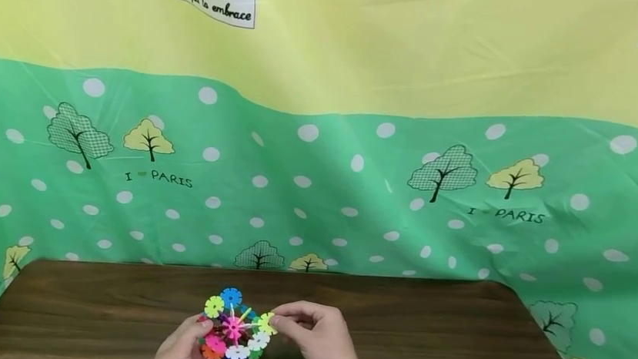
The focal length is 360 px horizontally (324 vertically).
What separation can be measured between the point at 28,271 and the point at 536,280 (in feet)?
3.222

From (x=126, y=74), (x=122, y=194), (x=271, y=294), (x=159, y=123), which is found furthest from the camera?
(x=271, y=294)

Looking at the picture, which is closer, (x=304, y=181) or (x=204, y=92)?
(x=204, y=92)

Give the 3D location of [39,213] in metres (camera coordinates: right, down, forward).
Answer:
(-0.513, 0.067, 0.584)

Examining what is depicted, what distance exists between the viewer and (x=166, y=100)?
483 millimetres

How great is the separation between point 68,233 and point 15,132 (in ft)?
0.799

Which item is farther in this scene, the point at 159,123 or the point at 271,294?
the point at 271,294

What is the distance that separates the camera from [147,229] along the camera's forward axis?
63.5cm

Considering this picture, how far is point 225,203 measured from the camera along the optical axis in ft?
2.015

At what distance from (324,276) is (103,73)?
0.570 metres

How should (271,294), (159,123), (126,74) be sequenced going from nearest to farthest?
(126,74) → (159,123) → (271,294)

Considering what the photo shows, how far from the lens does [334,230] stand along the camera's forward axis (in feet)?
2.084

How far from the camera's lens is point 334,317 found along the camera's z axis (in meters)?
0.463

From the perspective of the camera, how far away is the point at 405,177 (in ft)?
2.022

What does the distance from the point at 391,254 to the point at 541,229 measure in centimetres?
24.4

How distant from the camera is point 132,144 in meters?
0.516

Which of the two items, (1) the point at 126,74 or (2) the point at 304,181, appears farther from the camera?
(2) the point at 304,181

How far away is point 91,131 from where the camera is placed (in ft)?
1.560

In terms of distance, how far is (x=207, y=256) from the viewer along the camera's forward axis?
0.703 metres

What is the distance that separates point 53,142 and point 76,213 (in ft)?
0.568

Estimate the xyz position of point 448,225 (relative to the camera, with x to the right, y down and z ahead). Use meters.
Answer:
(0.230, 0.094, 0.696)

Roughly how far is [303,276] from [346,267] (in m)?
0.090

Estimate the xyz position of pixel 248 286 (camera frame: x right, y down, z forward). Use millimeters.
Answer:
(-134, 229, 666)
